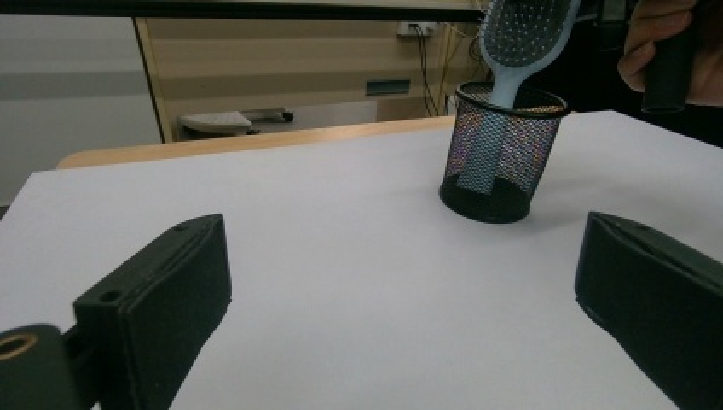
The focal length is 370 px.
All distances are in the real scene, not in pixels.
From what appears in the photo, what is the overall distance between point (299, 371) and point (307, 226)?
12.8cm

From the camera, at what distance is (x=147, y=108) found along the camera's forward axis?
1.235m

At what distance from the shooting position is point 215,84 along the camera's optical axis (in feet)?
4.324

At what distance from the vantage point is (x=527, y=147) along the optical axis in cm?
28.1

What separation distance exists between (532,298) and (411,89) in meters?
1.522

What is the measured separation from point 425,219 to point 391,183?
2.60 inches

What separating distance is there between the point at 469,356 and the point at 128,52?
1336 millimetres

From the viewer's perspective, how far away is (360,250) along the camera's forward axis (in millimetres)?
274

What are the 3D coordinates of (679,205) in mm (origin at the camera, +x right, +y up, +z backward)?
(311, -1, -360)

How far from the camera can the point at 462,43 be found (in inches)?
62.75

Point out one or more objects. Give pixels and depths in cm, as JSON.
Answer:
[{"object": "cup", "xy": [498, 154], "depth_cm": 28.8}]

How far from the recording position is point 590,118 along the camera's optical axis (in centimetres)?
58.4

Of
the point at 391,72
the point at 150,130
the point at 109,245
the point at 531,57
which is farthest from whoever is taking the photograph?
the point at 391,72

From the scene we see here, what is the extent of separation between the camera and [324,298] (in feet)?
0.761

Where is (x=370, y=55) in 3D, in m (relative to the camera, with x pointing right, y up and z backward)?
(0.035, 0.601, -1.488)

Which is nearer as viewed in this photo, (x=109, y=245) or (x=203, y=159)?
(x=109, y=245)

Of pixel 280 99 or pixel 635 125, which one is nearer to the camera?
pixel 635 125

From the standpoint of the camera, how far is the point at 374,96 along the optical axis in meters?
1.601
